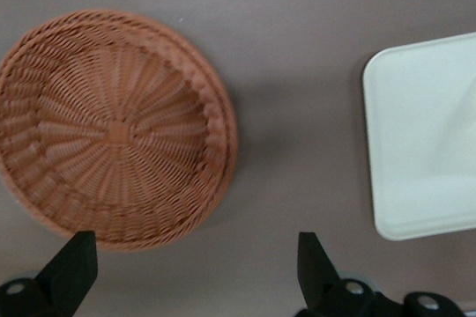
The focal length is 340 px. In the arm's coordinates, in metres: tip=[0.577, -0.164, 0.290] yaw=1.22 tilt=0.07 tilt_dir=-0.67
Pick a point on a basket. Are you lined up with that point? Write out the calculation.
Basket: pixel (112, 126)
Where the gripper would land: (218, 123)
Gap right in the picture ≈ -0.137 m
Gap up in the picture ≈ -0.011 m
Picture right, in the arm's axes = (cos(yaw), sin(yaw)) = (cos(1.22), sin(1.22)) = (0.344, 0.939)
Picture up, in the arm's axes = (-sin(yaw), cos(yaw)) = (-0.939, 0.344)
Move = gap right × picture right + gap up × picture up = -0.137 × (0.344, 0.939) + (-0.011) × (-0.939, 0.344) = (-0.037, -0.132) m
New position = tip + move = (0.577, -0.164) + (-0.037, -0.132) = (0.540, -0.296) m
Length of the move = √((-0.037)² + (-0.132)²) = 0.137 m
Lined up (within 0.02 m)? 0.137 ≥ 0.02, so no
